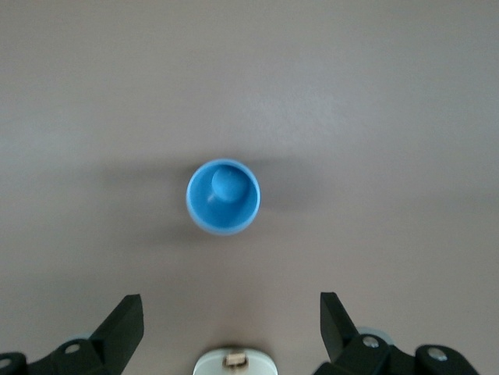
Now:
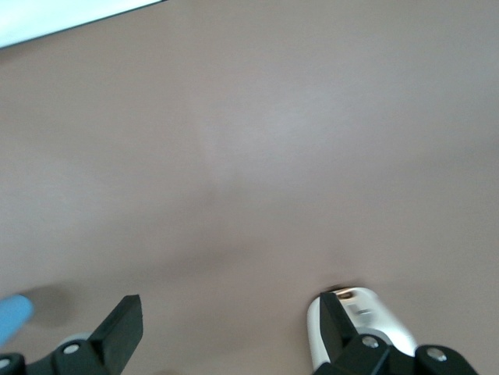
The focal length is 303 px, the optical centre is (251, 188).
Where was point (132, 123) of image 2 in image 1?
[7, 91]
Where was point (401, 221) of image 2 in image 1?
[329, 284]
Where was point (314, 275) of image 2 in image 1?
[211, 325]
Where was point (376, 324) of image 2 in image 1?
out of view
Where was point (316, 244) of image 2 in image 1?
[219, 289]
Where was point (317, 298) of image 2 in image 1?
[209, 352]
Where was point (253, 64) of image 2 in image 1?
[178, 47]
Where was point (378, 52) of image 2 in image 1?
[346, 68]
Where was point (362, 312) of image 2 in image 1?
out of view
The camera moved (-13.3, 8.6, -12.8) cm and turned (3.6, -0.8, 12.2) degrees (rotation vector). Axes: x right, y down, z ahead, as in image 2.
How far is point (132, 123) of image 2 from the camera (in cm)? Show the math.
Match in image 1: (7, 91)
Lens distortion: small
With the camera's turn undone = (7, 91) rotated by (-3.6, 0.8, -12.2) degrees = (4, 164)
Parallax in x = 4 - 132 = -128 px
Pixels from centre = 4 - 251 = -247 px
Depth = (focal length · move right - pixels from centre · move ahead) / parallax = (303 · (-13.3) - (-247) · (-12.8)) / (-128) = (-4029.9 - 3161.6) / (-128) = -7191.5 / (-128) = 56.2 cm
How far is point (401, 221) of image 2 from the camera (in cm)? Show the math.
Match in image 1: (329, 284)
Lens distortion: small
With the camera's turn undone = (329, 284) rotated by (-3.6, 0.8, -12.2) degrees = (356, 286)
Parallax in y = 286 - 221 = 65 px
Pixels from centre = 286 - 188 = 98 px
Depth = (focal length · move down - pixels from centre · move ahead) / parallax = (303 · 8.6 - 98 · (-12.8)) / 65 = (2605.8 - (-1254.4)) / 65 = 3860.2 / 65 = 59.4 cm
